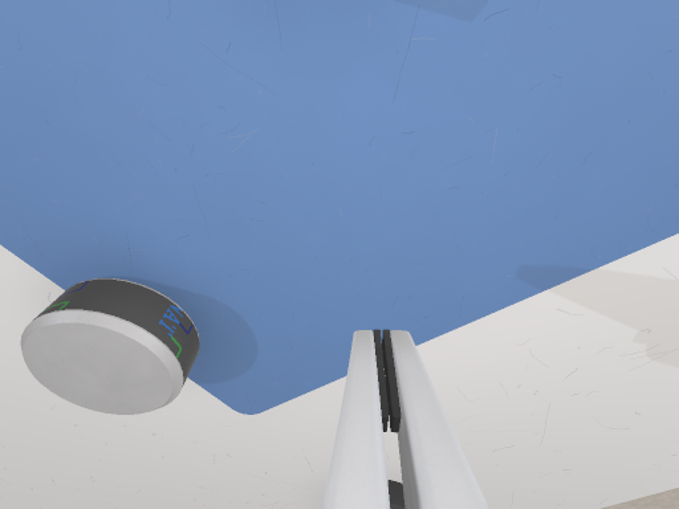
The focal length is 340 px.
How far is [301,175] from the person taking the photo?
0.159m

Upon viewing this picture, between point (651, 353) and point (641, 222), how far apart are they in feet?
0.376

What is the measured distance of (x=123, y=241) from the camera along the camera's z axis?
0.180m

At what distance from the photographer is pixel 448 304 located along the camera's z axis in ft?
0.658

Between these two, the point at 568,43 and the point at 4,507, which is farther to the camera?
the point at 4,507

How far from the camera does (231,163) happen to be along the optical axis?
156 millimetres

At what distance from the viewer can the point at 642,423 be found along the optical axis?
26.9cm

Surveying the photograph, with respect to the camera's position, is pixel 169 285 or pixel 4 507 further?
pixel 4 507

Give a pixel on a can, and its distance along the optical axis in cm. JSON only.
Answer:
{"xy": [112, 346], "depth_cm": 17.3}

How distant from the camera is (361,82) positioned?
138mm

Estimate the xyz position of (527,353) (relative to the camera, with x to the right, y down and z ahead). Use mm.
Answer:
(127, 67, 227)

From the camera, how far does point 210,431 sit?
0.924 feet

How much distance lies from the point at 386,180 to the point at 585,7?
0.095 metres

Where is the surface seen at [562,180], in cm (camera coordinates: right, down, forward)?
(10.6, -3.5, 15.9)

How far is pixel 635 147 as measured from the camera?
0.150 metres

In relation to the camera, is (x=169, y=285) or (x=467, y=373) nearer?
(x=169, y=285)

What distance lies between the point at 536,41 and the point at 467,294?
125 millimetres

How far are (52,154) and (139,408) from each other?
14.7cm
